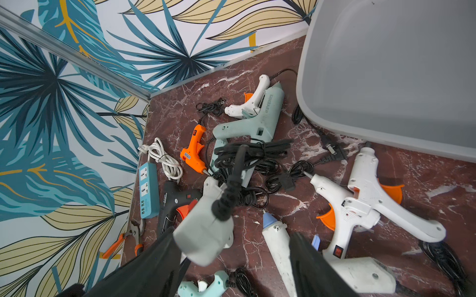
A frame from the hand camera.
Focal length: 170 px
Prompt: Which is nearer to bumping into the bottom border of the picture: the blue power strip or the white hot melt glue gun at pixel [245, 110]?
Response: the blue power strip

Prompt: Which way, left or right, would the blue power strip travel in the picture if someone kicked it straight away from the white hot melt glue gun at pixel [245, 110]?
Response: left

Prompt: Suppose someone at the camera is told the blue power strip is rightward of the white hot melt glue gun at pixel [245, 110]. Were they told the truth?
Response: no

